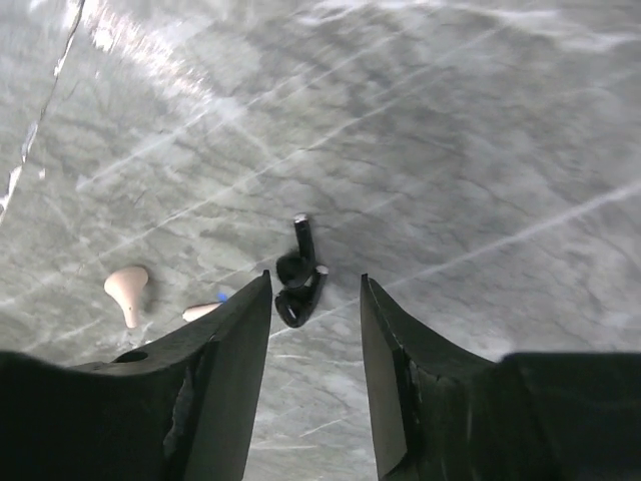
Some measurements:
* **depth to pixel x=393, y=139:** 0.145 meters.
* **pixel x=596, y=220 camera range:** 0.160 meters.
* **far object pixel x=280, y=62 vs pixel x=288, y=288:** Pixel x=288, y=288.
